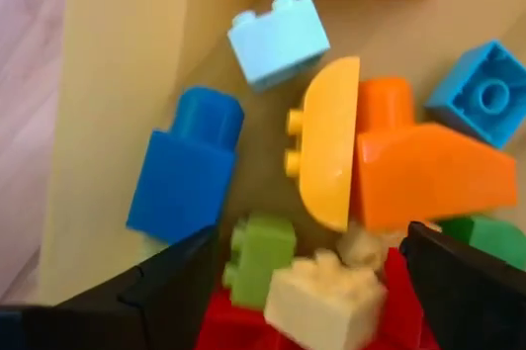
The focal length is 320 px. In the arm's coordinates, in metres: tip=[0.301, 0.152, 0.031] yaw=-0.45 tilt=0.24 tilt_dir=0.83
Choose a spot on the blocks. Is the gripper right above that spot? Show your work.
Blocks: pixel (338, 188)
Where the gripper would land: (295, 208)
Error right in the image ≈ 0.013 m
Error up in the image ≈ 0.015 m
Image right, in the arm's axes = (cos(yaw), sin(yaw)) = (cos(-0.45), sin(-0.45)) = (0.900, -0.435)
Image up, in the arm's axes = (-sin(yaw), cos(yaw)) = (0.435, 0.900)
Move = error right × image right + error up × image up = 0.013 × (0.900, -0.435) + 0.015 × (0.435, 0.900) = (0.018, 0.008) m
New position = tip + move = (0.301, 0.152) + (0.018, 0.008) = (0.319, 0.160) m
Distance to move = √(0.018² + 0.008²) = 0.01970 m
Lined up (within 0.02 m)? 0.01970 < 0.02, so yes
